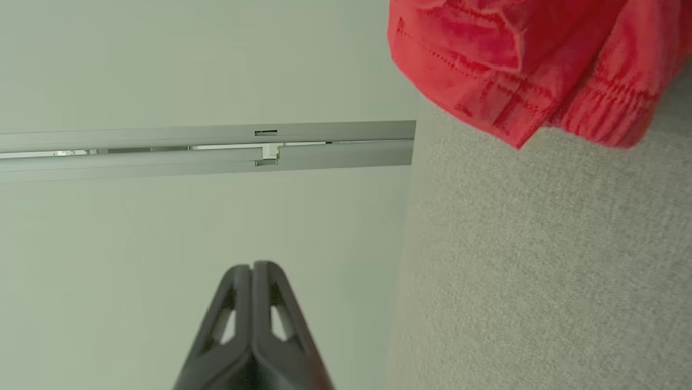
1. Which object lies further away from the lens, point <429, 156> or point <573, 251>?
Point <429, 156>
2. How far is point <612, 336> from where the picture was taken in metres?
0.189 m
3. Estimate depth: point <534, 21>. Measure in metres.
0.144 m
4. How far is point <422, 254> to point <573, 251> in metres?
0.152 m
